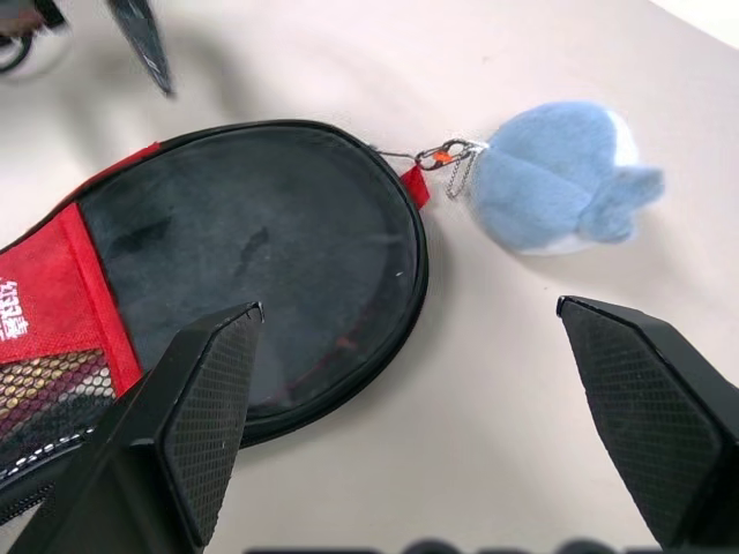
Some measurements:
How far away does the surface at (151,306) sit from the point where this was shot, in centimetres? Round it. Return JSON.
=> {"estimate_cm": 21}
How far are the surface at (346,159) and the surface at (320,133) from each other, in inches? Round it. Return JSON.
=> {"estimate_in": 1}
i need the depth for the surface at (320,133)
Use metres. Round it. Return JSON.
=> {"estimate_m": 0.25}
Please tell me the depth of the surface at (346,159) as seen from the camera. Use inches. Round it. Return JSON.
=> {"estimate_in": 10}
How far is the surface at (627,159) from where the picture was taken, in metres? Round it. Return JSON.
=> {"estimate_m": 0.19}
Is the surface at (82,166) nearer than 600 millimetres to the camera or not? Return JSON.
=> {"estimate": true}
